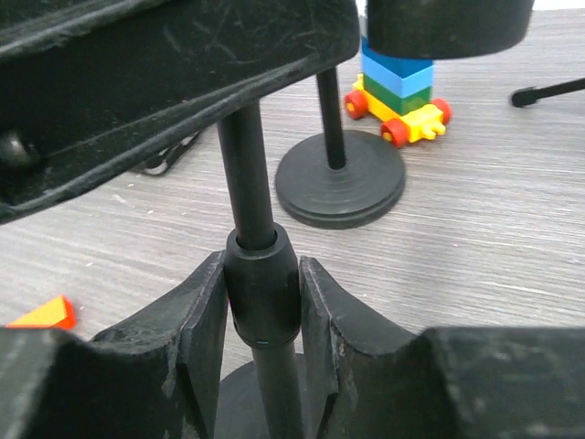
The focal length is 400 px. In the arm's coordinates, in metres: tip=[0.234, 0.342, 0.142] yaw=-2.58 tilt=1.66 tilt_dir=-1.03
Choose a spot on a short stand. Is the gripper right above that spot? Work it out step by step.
Short stand: pixel (340, 183)
Spot straight below the gripper: (315, 393)
Gap right in the picture ≈ 0.037 m
Gap up in the picture ≈ 0.158 m
Picture right, in the arm's axes = (cos(yaw), sin(yaw)) = (cos(-2.58), sin(-2.58)) = (-0.846, -0.533)
Picture up, in the arm's axes = (-sin(yaw), cos(yaw)) = (0.533, -0.846)
Move = gap right × picture right + gap up × picture up = 0.037 × (-0.846, -0.533) + 0.158 × (0.533, -0.846) = (0.053, -0.153) m
New position = tip + move = (0.234, 0.342) + (0.053, -0.153) = (0.287, 0.189) m
Distance to move = √(0.053² + (-0.153)²) = 0.162 m
Lined up (within 0.02 m)? 0.162 ≥ 0.02, so no
